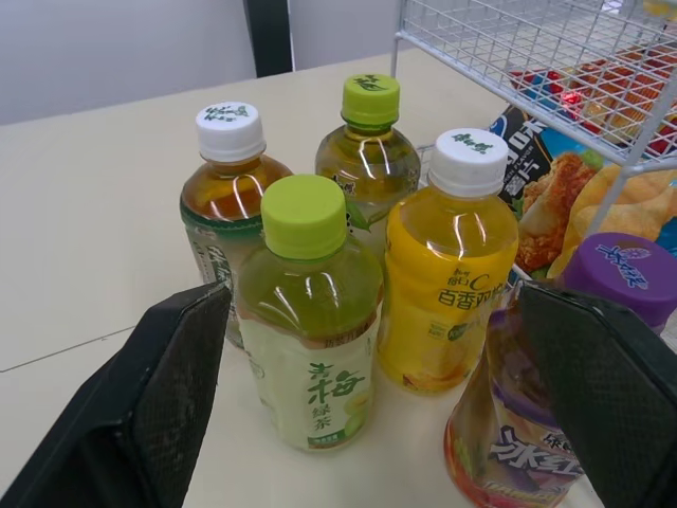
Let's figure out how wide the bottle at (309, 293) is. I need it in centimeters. 5.8 cm
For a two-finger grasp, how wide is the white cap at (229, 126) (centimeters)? 2.9 cm
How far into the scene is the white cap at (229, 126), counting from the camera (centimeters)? 18.4 cm
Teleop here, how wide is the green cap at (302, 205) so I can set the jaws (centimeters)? 2.8 cm
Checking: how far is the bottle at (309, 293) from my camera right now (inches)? 6.0 in
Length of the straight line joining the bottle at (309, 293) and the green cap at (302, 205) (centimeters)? 3.3 cm
